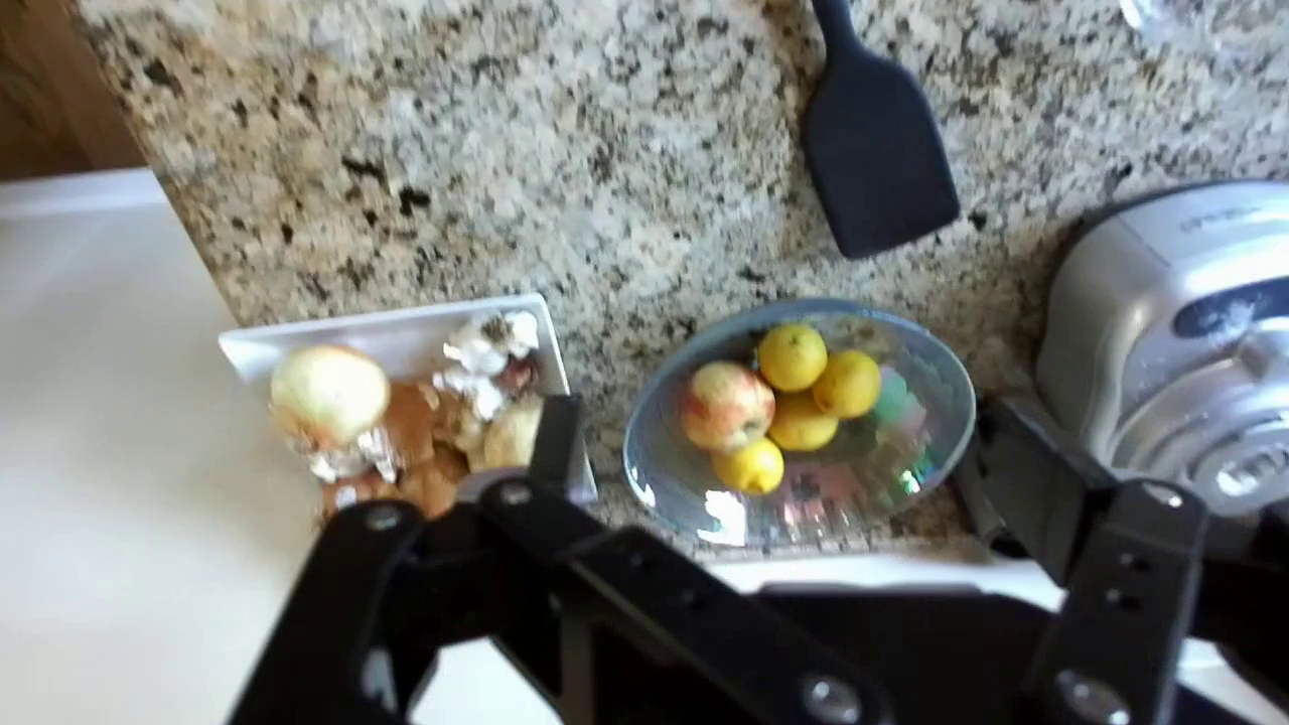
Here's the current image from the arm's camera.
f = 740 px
Measure the straight-line distance from the fruit bowl at 892,451 to the spatula at 870,134. Use millimeters.
Answer: 286
I'd like to know the width of the fruit bowl at 892,451. Use millimeters.
Answer: 302
Depth estimate for the spatula at 870,134, please. Use millimeters.
Answer: 550
what depth is the fruit bowl at 892,451 at
Use millimeters.
Answer: 674
